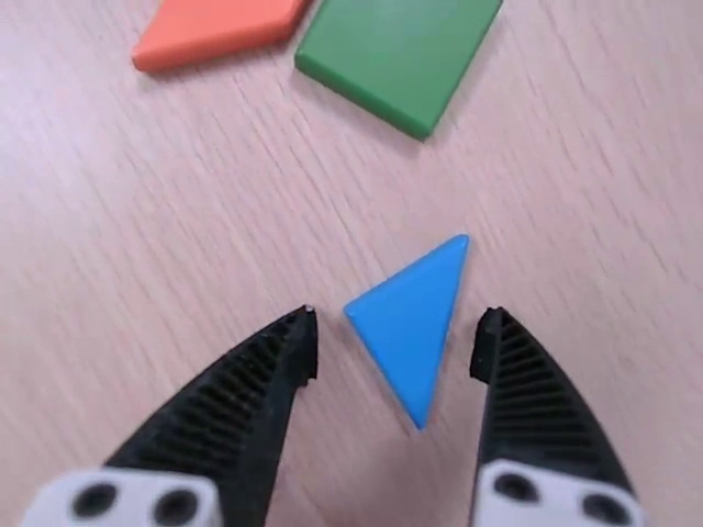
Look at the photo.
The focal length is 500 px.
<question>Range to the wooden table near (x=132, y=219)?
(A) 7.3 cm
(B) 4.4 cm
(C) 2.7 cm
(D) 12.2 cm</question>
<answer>(D) 12.2 cm</answer>
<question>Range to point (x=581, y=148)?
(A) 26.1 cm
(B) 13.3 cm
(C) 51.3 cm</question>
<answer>(B) 13.3 cm</answer>
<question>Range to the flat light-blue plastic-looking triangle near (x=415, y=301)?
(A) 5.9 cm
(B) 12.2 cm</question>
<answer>(B) 12.2 cm</answer>
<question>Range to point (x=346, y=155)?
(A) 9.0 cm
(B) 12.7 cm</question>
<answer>(B) 12.7 cm</answer>
